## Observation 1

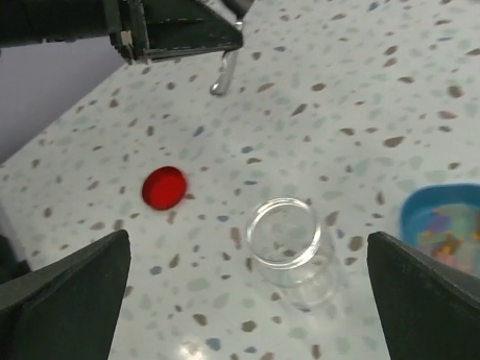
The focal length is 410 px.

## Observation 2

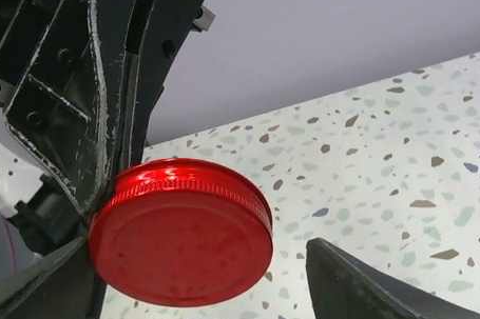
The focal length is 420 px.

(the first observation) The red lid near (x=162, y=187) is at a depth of 22.2 inches.
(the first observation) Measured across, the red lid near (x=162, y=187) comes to 2.6 inches.
